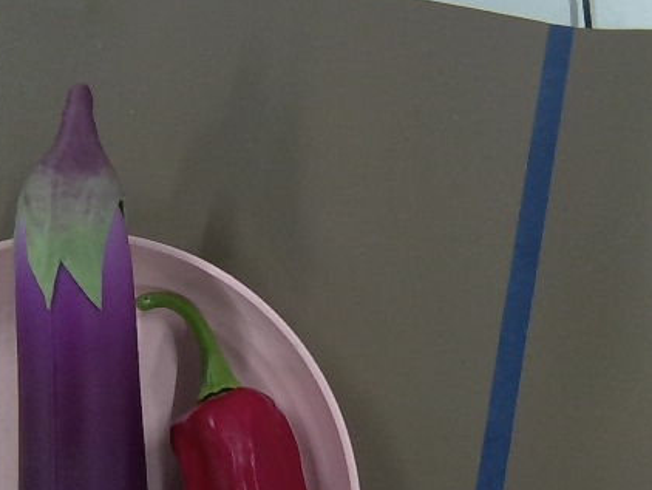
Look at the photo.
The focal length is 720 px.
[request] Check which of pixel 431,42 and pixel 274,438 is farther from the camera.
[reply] Pixel 431,42.
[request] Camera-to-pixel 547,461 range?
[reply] 265mm.
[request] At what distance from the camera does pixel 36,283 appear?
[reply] 210mm.
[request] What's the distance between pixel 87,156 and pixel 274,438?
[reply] 107mm.
